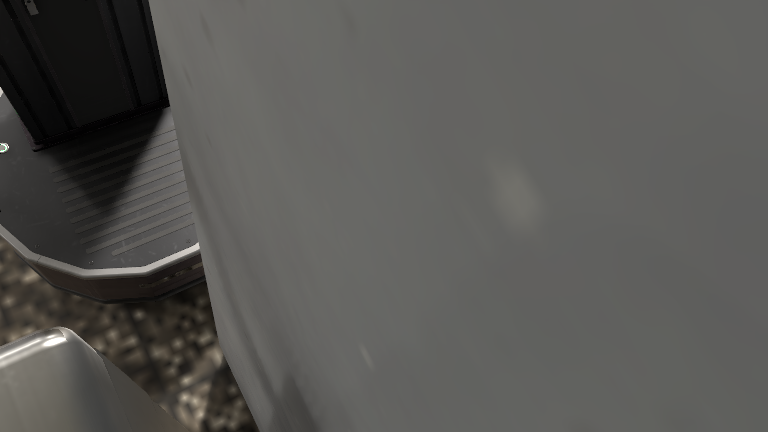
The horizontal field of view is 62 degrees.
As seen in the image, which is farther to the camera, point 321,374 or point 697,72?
point 321,374

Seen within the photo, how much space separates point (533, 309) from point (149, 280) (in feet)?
3.82

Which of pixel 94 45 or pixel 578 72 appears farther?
pixel 94 45

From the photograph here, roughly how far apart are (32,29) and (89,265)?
1.336 feet

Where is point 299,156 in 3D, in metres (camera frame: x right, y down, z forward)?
(-0.029, -0.021, 0.223)

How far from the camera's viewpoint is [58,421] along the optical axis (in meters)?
0.38

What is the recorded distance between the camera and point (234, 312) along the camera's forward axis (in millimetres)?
701

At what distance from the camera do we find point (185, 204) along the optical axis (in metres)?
1.21

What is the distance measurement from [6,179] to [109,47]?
0.33 metres

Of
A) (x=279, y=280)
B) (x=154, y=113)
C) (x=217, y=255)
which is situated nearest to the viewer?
(x=279, y=280)

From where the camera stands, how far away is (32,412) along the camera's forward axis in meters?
0.37

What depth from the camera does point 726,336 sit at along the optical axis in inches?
3.22

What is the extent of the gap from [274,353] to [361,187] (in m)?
0.37

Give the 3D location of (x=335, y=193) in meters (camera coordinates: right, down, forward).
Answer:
(-0.015, -0.007, 0.204)

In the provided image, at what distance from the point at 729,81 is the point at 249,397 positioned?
3.713ft

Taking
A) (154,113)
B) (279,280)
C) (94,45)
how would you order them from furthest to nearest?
(154,113) > (94,45) > (279,280)

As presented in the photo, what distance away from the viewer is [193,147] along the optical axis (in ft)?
1.50

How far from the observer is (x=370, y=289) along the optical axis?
0.21m

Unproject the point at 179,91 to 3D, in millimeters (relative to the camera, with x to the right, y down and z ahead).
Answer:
(-131, -80, 409)

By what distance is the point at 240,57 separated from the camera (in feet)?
0.79

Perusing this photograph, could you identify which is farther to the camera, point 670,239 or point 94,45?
point 94,45

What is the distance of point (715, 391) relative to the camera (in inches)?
3.44
